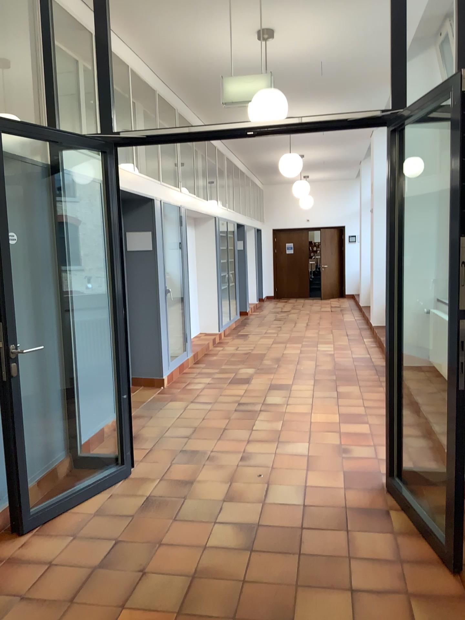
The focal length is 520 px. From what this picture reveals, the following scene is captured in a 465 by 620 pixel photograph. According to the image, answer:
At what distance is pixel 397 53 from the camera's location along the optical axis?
121 inches

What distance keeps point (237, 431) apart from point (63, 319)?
1719 millimetres

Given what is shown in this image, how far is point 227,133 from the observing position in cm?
341

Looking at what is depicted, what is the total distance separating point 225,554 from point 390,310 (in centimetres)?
170

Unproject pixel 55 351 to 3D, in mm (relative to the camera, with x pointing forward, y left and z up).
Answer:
(3607, 1230, -336)

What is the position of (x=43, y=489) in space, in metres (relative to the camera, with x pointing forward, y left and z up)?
(3.31, 1.21, -1.20)

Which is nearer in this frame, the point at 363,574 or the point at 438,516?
the point at 363,574

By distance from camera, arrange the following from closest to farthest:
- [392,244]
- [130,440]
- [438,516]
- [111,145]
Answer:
[438,516] < [392,244] < [111,145] < [130,440]

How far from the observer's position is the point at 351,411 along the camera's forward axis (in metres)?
4.76

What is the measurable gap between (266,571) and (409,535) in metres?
0.83

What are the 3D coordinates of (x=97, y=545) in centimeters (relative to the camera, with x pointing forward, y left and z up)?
(274, 72, -128)

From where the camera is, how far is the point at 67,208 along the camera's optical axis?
12.3 feet

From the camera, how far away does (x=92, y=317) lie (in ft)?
13.7

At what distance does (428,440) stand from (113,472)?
2.39m

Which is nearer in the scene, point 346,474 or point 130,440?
point 346,474

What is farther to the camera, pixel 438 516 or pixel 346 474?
pixel 346 474

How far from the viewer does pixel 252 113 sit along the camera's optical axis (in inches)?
130

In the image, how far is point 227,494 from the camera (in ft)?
10.6

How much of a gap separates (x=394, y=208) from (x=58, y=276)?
7.53 ft

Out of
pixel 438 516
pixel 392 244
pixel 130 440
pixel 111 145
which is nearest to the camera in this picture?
pixel 438 516

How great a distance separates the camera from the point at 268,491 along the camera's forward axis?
326cm

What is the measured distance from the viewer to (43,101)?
3516 mm

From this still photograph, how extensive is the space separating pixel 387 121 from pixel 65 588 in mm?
3024
